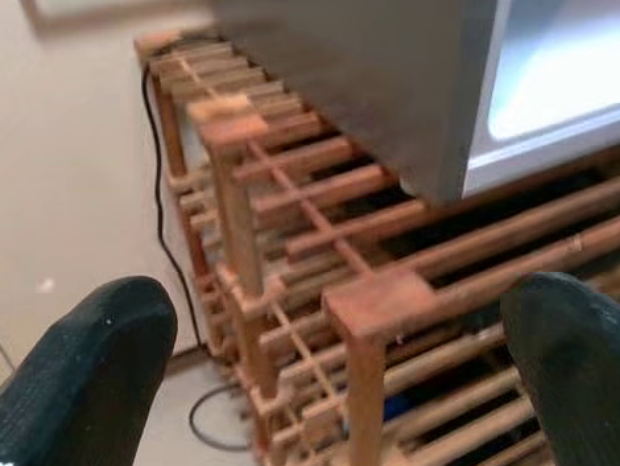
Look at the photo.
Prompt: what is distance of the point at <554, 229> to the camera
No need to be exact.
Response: 13 inches

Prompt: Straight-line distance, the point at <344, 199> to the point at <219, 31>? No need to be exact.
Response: 13 inches

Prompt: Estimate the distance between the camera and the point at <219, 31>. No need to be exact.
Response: 24 inches

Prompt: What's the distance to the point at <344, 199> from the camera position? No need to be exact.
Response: 14 inches

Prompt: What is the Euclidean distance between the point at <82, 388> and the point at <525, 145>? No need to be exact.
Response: 13 inches

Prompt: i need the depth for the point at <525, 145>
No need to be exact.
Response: 13 inches

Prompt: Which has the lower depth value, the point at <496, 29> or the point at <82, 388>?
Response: The point at <82, 388>

